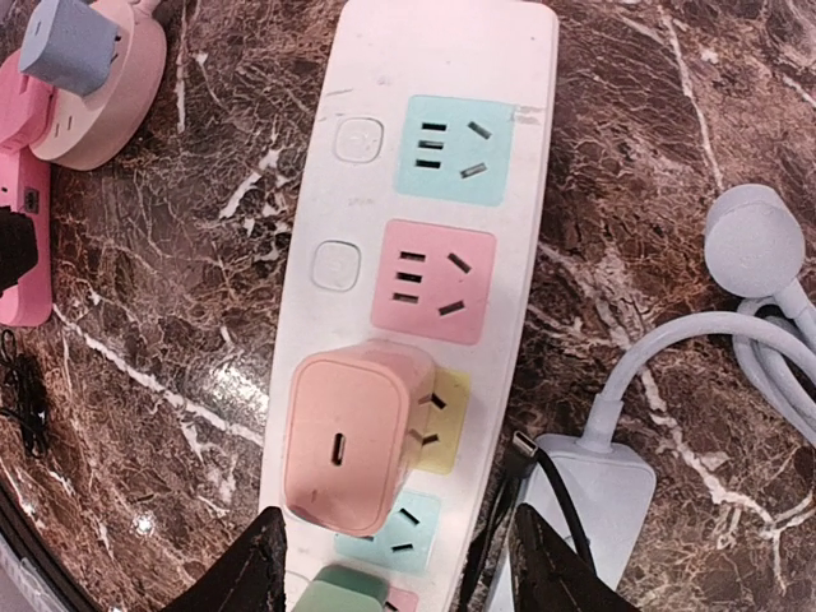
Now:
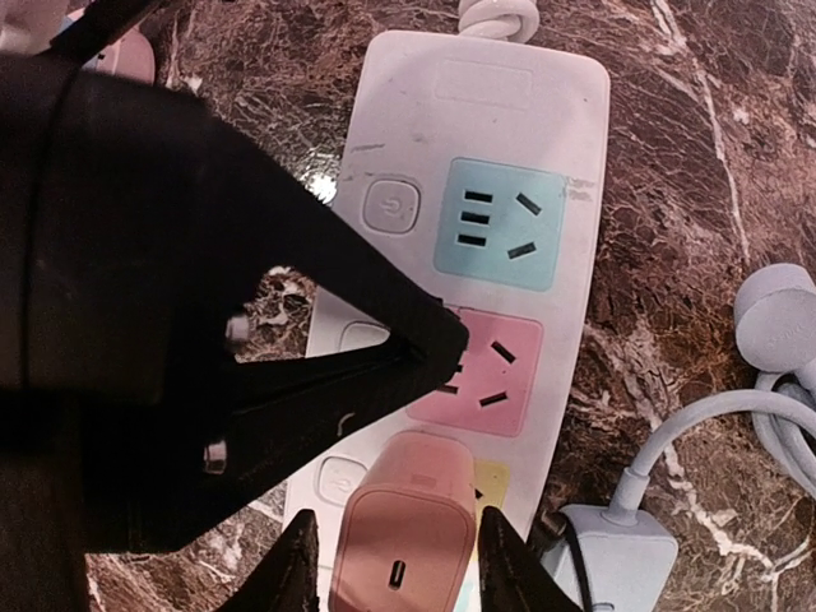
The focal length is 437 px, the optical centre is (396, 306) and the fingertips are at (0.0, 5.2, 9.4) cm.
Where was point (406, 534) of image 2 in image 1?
[345, 403]
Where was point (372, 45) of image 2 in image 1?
[345, 9]
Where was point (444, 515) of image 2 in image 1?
[378, 383]
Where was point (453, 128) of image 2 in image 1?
[411, 70]
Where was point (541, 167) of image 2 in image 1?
[490, 98]
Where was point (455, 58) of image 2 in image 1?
[415, 12]
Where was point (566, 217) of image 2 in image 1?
[515, 139]
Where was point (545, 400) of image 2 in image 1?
[501, 310]
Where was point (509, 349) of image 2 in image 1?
[464, 260]
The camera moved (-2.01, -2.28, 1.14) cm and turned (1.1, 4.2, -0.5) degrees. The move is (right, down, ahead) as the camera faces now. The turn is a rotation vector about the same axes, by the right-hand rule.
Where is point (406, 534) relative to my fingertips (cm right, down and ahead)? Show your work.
Same point in image 1: (345, 403)
Lens distortion: too large to triangulate
Estimated depth ≈ 7.9 cm
Right of the camera ≈ 0.2 cm
Down from the camera ≈ 4.6 cm
From the fingertips = (right, down, depth) − fingertips = (0.2, 4.6, 7.9) − (0.0, 5.2, 9.4) = (0.2, -0.6, -1.5) cm
Between the fingers? maybe
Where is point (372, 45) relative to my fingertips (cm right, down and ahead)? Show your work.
Same point in image 1: (345, 9)
Lens distortion: too large to triangulate
Estimated depth ≈ 12.2 cm
Right of the camera ≈ -0.7 cm
Down from the camera ≈ -8.3 cm
From the fingertips = (right, down, depth) − fingertips = (-0.7, -8.3, 12.2) − (0.0, 5.2, 9.4) = (-0.7, -13.5, 2.8) cm
Between the fingers? no
